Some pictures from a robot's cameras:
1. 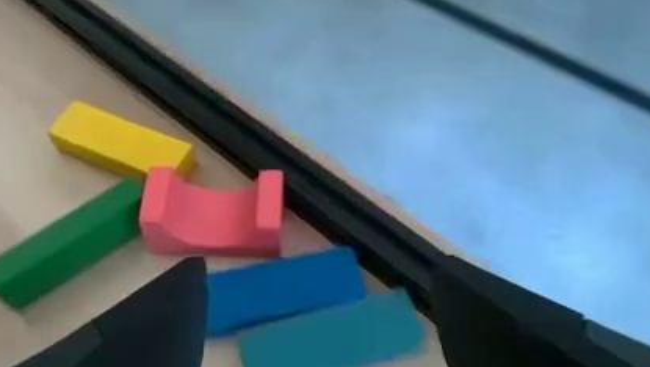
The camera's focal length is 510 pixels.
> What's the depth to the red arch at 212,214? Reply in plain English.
The picture puts the red arch at 212,214 at a depth of 233 mm.
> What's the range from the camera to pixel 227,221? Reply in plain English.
The z-distance from the camera to pixel 227,221 is 232 mm.
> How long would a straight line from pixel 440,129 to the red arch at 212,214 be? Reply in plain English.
The segment joining pixel 440,129 and the red arch at 212,214 has a length of 1250 mm.
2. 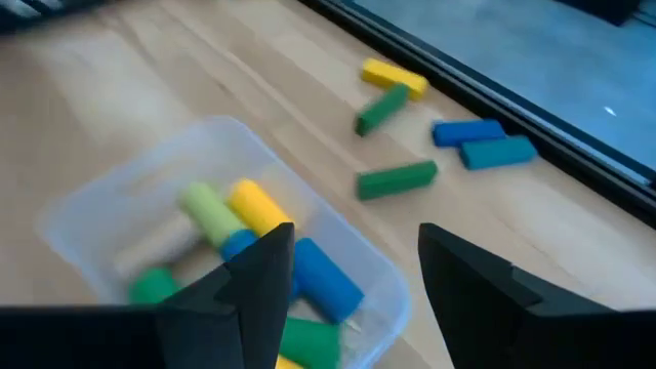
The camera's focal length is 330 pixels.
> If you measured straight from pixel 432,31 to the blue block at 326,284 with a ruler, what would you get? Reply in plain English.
The blue block at 326,284 lies at a distance from pixel 432,31 of about 2126 mm.
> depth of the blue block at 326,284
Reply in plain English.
The camera's distance to the blue block at 326,284 comes out to 235 mm.
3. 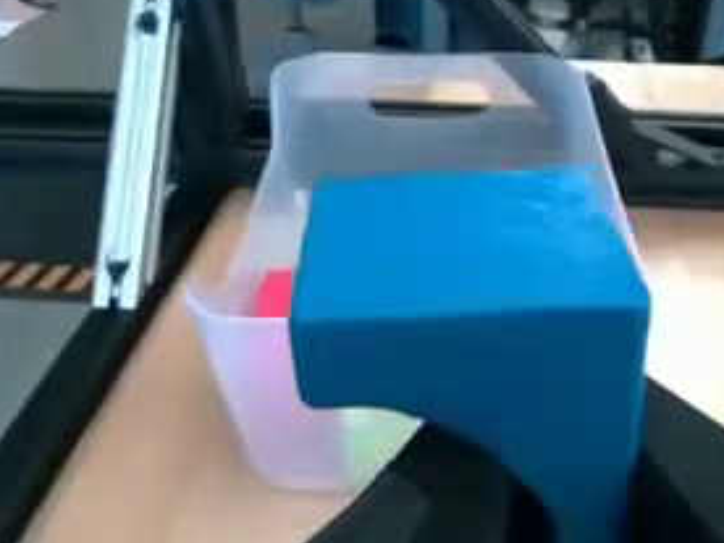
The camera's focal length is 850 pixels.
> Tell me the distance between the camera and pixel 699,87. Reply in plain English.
The camera is separated from pixel 699,87 by 531 mm.
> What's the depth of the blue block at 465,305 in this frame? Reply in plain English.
The range from the camera to the blue block at 465,305 is 74 mm.
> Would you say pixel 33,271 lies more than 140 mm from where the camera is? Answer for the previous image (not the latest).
Yes.
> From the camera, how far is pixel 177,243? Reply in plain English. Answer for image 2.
The z-distance from the camera to pixel 177,243 is 253 mm.
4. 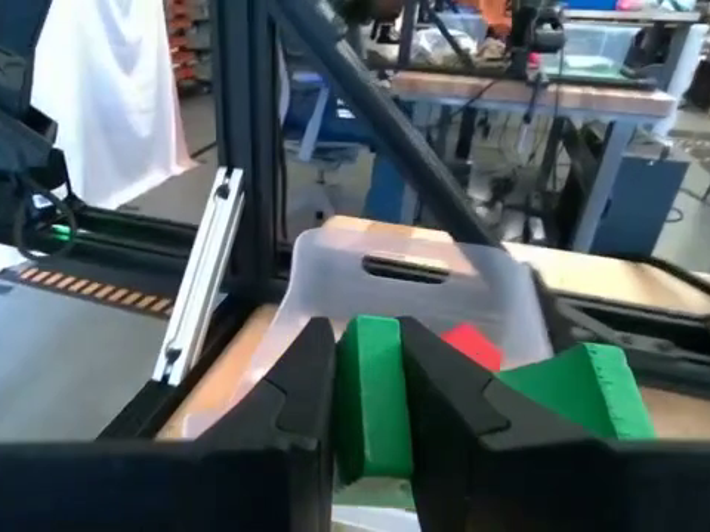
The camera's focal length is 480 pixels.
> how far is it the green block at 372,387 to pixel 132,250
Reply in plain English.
The Euclidean distance from the green block at 372,387 to pixel 132,250 measures 379 mm.
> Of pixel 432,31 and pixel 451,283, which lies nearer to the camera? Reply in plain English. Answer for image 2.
Comparing pixel 432,31 and pixel 451,283, the smaller distance from the camera belongs to pixel 451,283.
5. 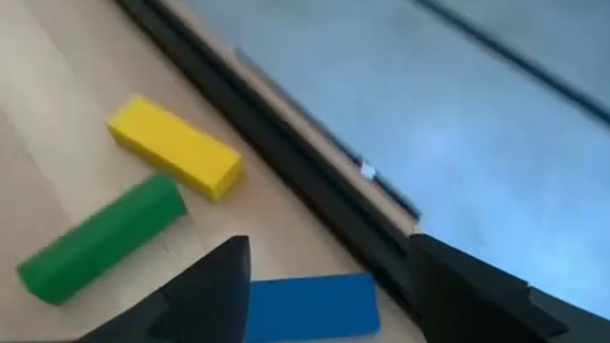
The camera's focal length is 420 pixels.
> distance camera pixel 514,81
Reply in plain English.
Seen from the camera, pixel 514,81 lies at a depth of 1502 mm.
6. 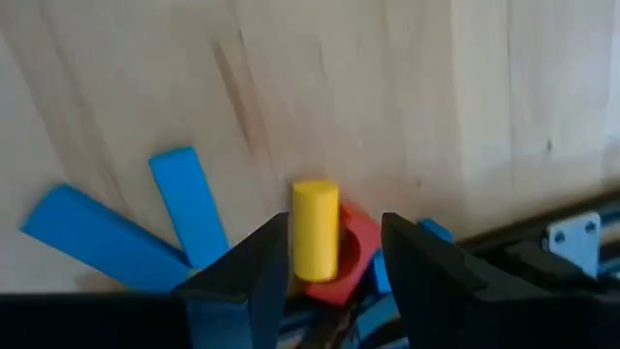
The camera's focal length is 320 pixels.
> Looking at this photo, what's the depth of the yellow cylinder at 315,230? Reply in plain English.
The camera is separated from the yellow cylinder at 315,230 by 197 mm.
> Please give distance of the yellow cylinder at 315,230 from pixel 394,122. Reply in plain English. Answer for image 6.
The direct distance between the yellow cylinder at 315,230 and pixel 394,122 works out to 94 mm.
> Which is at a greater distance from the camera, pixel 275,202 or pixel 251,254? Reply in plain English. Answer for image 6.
Depth comparison of pixel 275,202 and pixel 251,254: the farther is pixel 275,202.
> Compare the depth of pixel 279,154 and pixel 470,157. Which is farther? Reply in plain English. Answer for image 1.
Between pixel 279,154 and pixel 470,157, the greater distance from the camera belongs to pixel 470,157.
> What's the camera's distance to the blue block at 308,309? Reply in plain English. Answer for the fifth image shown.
The blue block at 308,309 has a depth from the camera of 183 mm.
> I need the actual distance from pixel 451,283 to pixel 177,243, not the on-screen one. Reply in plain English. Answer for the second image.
From pixel 451,283 to pixel 177,243 it is 224 mm.
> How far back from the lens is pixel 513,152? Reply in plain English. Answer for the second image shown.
The camera is separated from pixel 513,152 by 331 mm.
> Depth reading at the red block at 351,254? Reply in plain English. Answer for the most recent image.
The camera is separated from the red block at 351,254 by 212 mm.
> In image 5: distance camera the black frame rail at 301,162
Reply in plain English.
Along the camera's viewing axis, the black frame rail at 301,162 is 226 mm out.
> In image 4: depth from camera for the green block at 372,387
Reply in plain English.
The camera is separated from the green block at 372,387 by 86 mm.
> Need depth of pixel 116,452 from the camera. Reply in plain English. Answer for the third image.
The distance between the lens and pixel 116,452 is 320 mm.
